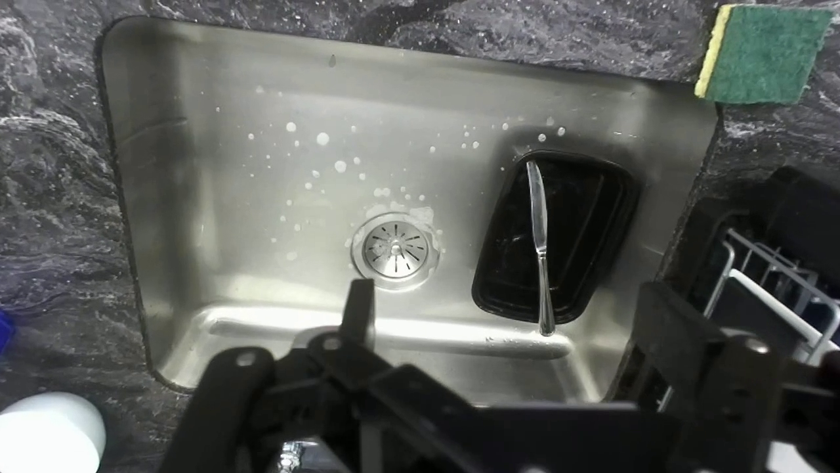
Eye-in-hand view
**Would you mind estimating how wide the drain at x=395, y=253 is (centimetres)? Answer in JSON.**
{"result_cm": 10.8}

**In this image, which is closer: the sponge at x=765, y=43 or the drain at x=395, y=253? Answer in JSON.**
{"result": "sponge"}

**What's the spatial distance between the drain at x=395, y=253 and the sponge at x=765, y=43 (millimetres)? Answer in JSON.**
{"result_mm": 435}

